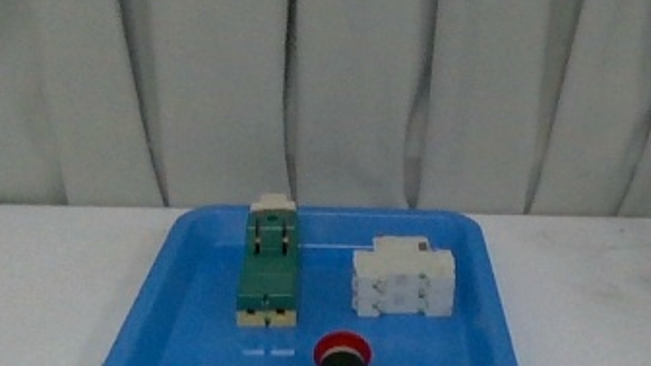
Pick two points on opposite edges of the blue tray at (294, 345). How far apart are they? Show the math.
Real size ≈ 26.1 cm
Edges: (118, 340), (513, 353)
Size in pixels = √((513 - 118)² + (353 - 340)²) = 395 px
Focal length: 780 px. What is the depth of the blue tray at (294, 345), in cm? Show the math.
Depth = focal length · real size / size in pixels = 780 · 26.1 / 395 = 51.5 cm
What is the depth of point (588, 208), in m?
0.750
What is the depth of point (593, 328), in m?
0.591
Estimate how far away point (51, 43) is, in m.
0.652
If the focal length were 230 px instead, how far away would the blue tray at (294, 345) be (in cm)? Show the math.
Depth = focal length · real size / size in pixels = 230 · 26.1 / 395 = 15.2 cm
